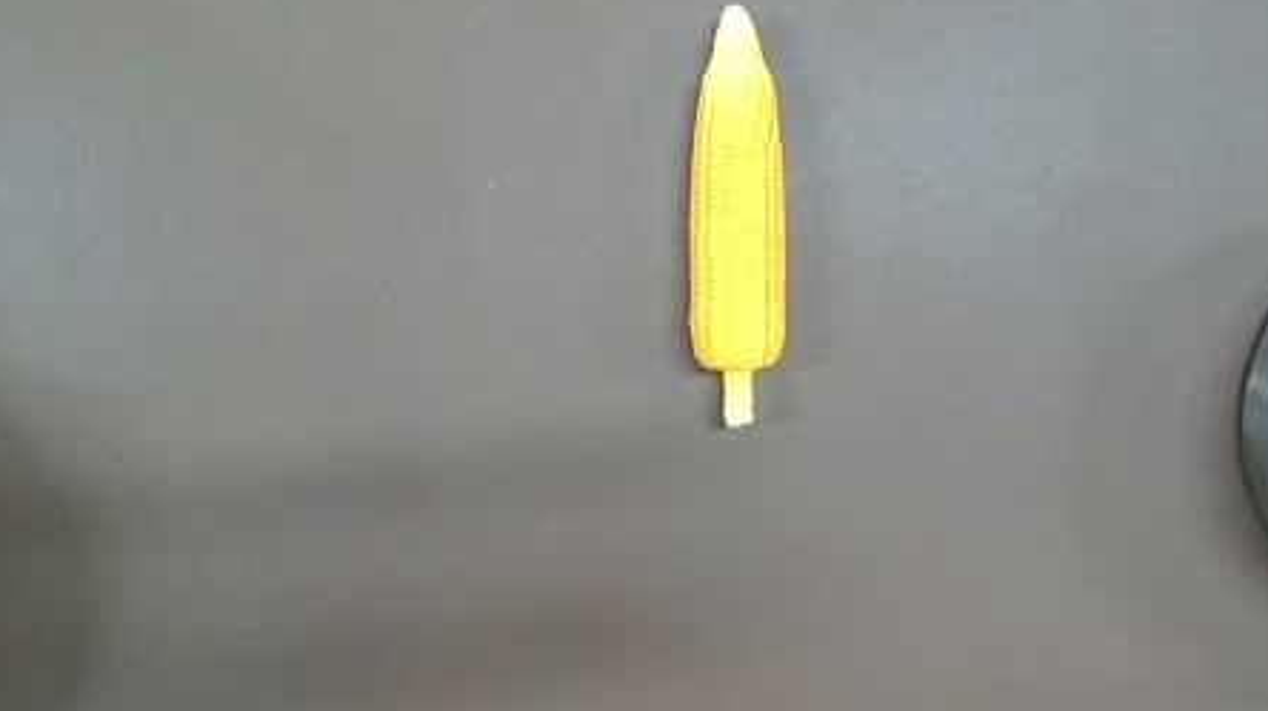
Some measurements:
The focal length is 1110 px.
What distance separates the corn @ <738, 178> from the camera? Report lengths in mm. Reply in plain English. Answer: From the lens, the corn @ <738, 178> is about 546 mm away.
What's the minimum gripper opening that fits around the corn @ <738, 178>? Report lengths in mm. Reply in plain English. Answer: The corn @ <738, 178> measures 47 mm across.
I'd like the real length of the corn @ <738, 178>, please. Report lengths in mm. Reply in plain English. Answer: The length of the corn @ <738, 178> is about 209 mm.
